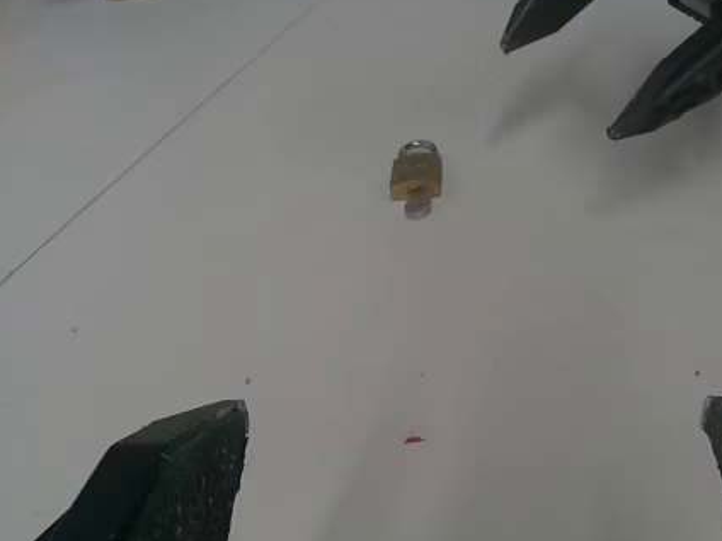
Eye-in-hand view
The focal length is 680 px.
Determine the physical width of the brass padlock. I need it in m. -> It measures about 0.023 m.
